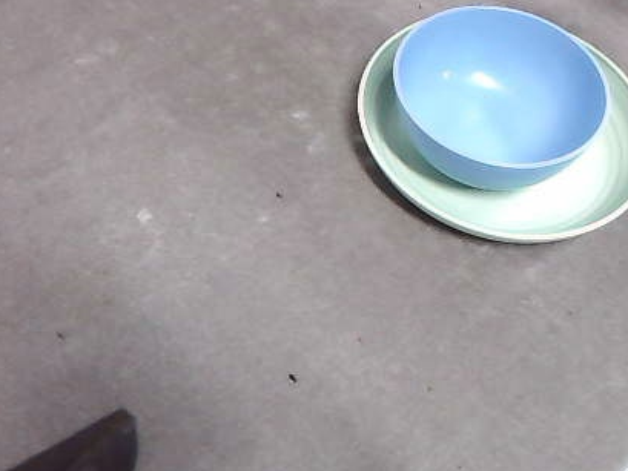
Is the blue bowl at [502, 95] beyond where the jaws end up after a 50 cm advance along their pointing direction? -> No
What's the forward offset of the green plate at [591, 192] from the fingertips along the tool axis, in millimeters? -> Something like 350 mm.
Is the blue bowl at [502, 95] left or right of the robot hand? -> Should be right.
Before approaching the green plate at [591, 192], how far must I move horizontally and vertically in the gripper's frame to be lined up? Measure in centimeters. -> It's 13.0 cm to the right and 5.2 cm down.
